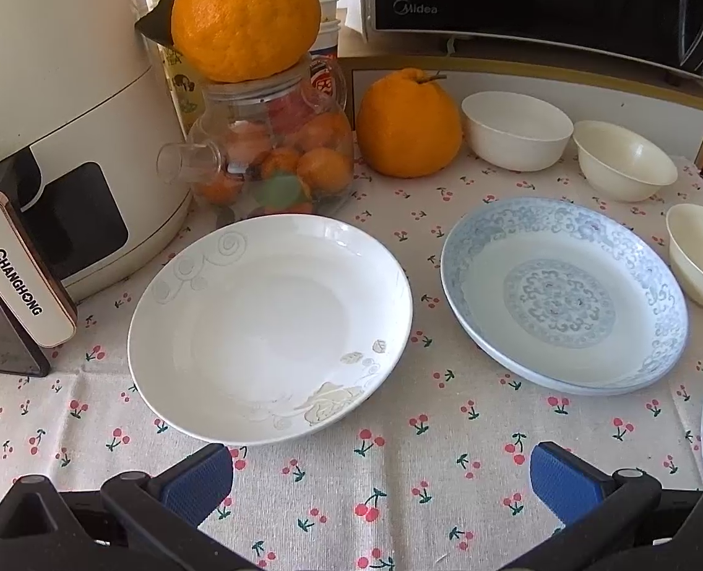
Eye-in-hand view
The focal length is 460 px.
Could you tell me how far apart pixel (275,440) and pixel (607,229) really are?
0.285 m.
dist pixel (548,391) to pixel (205,304)?
0.229 m.
In terms of distance from the camera, does pixel (607,229) exceed pixel (671,410)?
Yes.
What's the distance to pixel (548,391) from the camera position?
0.248 m.
